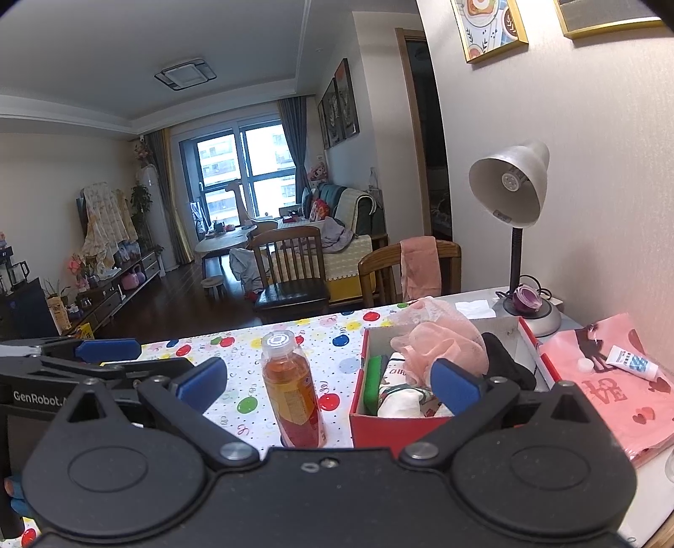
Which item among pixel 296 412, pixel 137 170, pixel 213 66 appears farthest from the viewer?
pixel 137 170

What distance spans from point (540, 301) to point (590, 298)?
6.38 inches

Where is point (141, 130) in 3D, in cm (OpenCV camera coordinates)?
(-285.3, -234.2, 361.4)

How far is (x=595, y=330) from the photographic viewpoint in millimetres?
469

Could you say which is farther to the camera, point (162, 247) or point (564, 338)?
point (162, 247)

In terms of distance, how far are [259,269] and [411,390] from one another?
177.4cm

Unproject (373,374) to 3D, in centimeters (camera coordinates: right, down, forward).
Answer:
(6.2, 13.1, 46.3)

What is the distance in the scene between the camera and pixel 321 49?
7.671ft

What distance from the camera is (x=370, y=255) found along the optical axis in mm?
1202

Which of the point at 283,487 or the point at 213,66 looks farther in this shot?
the point at 213,66

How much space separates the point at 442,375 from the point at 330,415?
419mm

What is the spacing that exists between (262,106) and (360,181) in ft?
9.160

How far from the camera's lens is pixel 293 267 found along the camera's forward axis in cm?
208.9

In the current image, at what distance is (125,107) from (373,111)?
3.359 m

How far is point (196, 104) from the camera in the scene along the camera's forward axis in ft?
11.756

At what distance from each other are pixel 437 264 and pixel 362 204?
1089mm

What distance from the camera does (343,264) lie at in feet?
6.983

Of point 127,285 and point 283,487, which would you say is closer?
point 283,487

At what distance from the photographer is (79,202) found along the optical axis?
2650 mm

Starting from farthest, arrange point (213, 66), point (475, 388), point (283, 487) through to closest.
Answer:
point (213, 66)
point (475, 388)
point (283, 487)

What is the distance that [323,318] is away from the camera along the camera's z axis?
81.9cm

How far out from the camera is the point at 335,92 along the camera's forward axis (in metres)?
2.707

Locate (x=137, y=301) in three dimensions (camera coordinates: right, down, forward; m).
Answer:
(-2.504, 0.174, 3.469)
